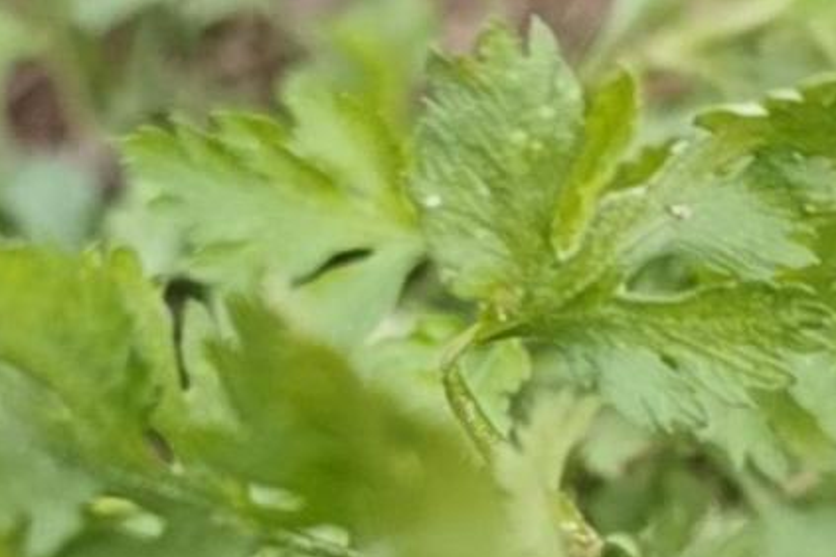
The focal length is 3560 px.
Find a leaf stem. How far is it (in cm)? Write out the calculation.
Location: (467, 396)
Endpoints: (455, 338), (485, 461)
Apparent size = √((485 − 455)² + (461 − 338)²) = 127 px
Physical size ≈ 1.2 cm
Distance = focal length × physical size ÷ apparent size = 3560 × 1.2 ÷ 127 = 33.6 cm
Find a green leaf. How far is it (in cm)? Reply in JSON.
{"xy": [386, 530], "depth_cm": 28.7}
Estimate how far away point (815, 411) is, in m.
0.338
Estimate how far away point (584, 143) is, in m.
0.324
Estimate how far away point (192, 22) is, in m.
0.501
